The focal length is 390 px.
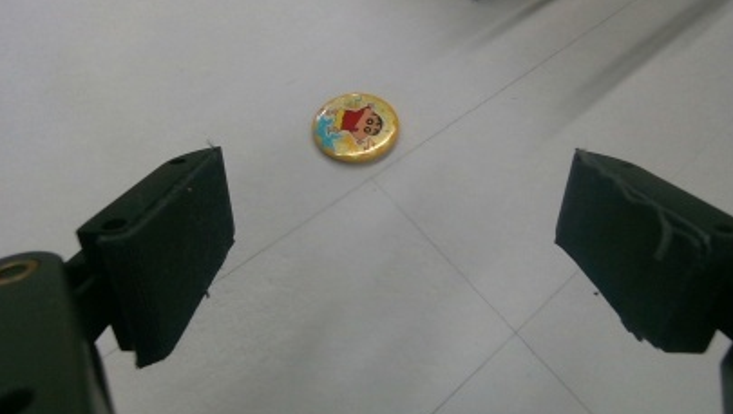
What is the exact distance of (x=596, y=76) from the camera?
0.22 metres

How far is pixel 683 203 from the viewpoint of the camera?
0.225 feet

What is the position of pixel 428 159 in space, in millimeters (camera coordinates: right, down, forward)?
(30, -23, 194)

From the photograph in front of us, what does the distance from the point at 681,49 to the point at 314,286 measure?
25.8 cm

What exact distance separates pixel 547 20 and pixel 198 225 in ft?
0.82

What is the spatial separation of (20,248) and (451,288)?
0.19 m

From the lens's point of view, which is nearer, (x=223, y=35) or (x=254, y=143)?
(x=254, y=143)

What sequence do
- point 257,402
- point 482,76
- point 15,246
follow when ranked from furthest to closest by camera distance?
point 482,76 → point 15,246 → point 257,402

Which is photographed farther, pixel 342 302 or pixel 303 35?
pixel 303 35

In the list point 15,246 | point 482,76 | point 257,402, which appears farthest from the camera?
point 482,76

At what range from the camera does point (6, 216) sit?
0.18 meters

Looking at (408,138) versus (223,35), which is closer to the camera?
(408,138)

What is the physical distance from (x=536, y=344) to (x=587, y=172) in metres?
0.10

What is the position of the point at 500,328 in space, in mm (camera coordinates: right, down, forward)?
(54, 49, 157)

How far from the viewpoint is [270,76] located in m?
0.22

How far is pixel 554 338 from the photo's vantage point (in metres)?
0.16

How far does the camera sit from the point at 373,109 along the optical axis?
20.1 cm

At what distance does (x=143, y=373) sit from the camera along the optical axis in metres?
0.15

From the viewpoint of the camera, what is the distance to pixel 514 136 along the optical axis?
0.661 feet

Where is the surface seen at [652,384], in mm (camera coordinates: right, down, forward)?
(109, 68, 148)

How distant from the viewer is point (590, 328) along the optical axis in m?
0.16

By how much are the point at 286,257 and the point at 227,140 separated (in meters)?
0.07
